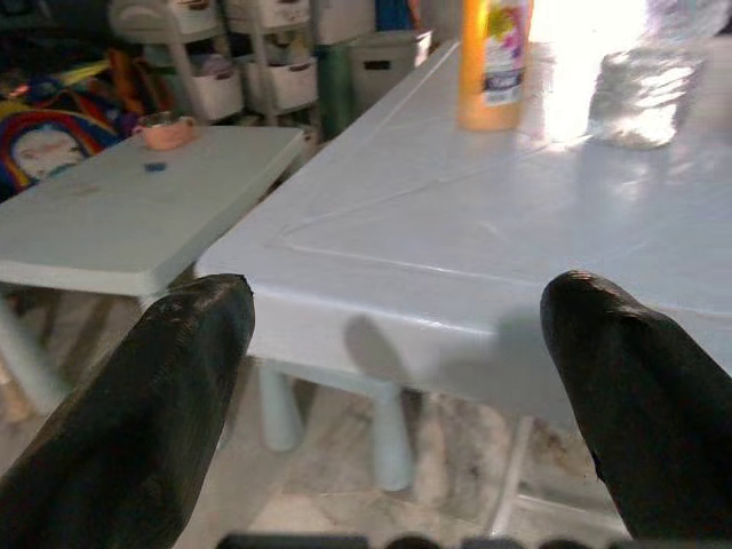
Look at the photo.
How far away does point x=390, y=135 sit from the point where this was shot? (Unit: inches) roughly 14.9 in
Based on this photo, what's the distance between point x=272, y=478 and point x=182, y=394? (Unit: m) roughly 0.981 m
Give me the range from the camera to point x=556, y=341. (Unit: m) roughly 0.095 m
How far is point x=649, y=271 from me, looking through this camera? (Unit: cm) roughly 20.2 cm
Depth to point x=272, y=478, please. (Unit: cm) roughly 94.5 cm
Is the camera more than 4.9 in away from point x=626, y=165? yes
